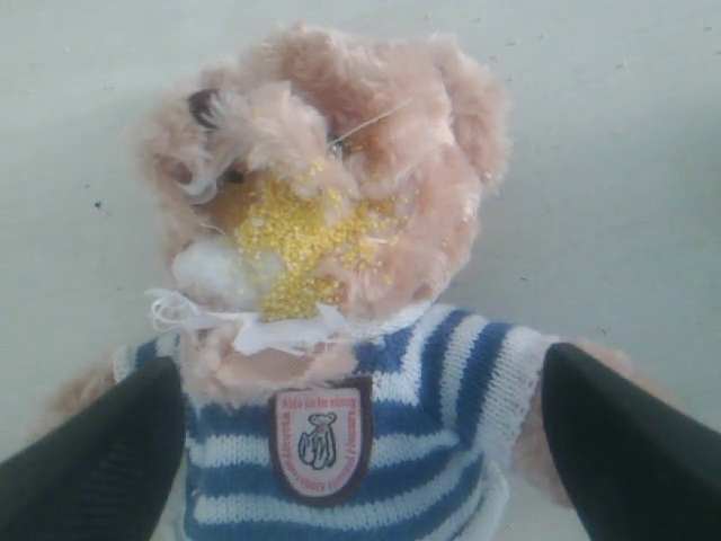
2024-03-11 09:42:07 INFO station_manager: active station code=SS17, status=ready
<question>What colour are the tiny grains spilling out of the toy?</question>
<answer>The tiny grains are yellow.</answer>
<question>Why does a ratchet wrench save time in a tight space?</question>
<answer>It lets you keep turning a fastener by swinging the handle back and forth without lifting the wrench off.</answer>
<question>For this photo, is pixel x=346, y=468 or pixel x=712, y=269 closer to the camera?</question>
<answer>pixel x=346, y=468</answer>
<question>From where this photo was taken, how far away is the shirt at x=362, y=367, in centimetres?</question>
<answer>16.6 cm</answer>
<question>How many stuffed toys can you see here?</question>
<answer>Just one</answer>
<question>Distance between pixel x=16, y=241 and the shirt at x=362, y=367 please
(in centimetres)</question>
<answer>18.9 cm</answer>
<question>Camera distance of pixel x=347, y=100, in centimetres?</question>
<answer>16.8 cm</answer>
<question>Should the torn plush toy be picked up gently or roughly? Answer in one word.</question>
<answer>Gently</answer>
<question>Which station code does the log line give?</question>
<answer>Station code SS17</answer>
